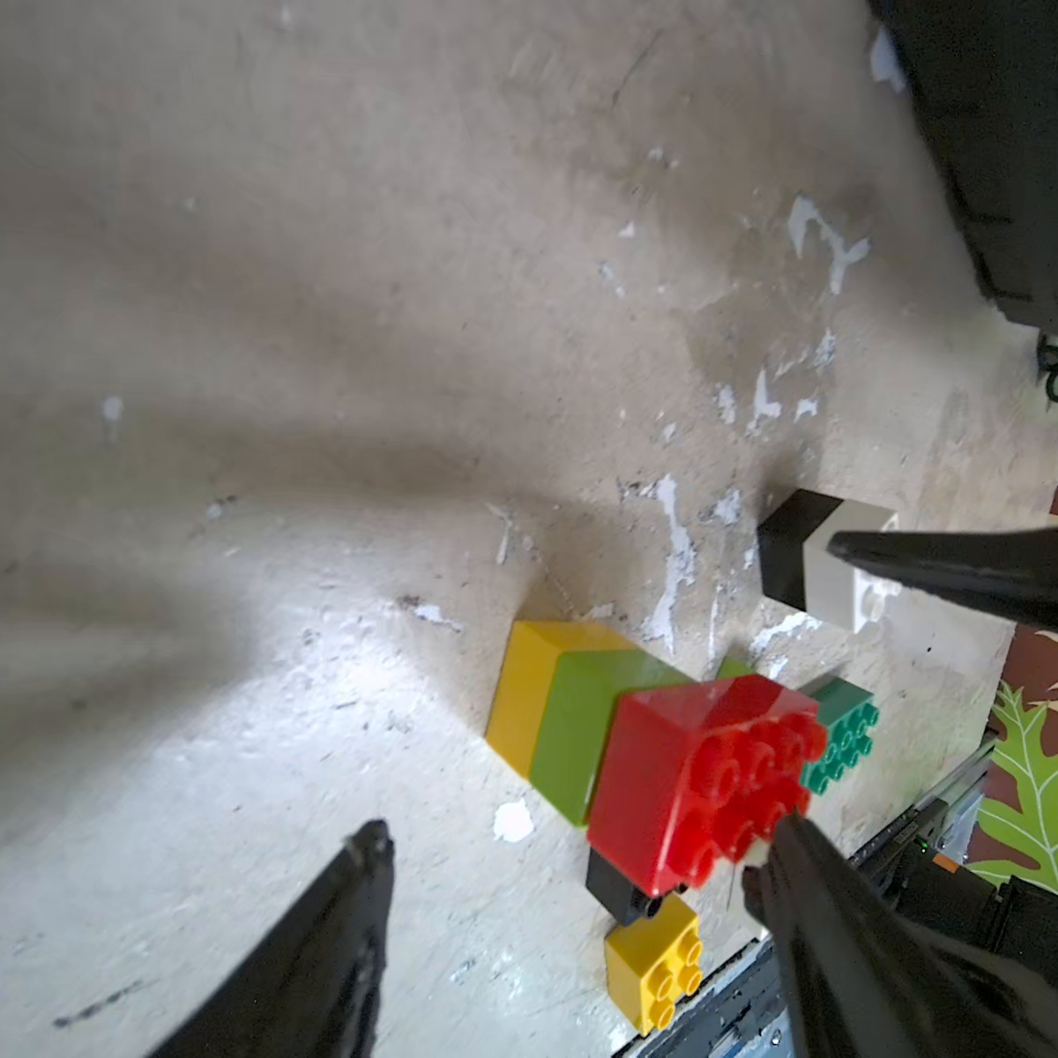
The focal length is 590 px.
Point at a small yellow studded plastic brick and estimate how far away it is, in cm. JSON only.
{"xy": [657, 945], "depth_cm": 21.5}
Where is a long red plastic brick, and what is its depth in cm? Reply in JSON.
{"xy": [710, 747], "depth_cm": 11.6}
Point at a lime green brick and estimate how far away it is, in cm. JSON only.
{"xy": [604, 674], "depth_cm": 13.4}
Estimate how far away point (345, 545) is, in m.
0.119
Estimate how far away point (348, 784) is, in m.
0.132
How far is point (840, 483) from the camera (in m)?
0.264
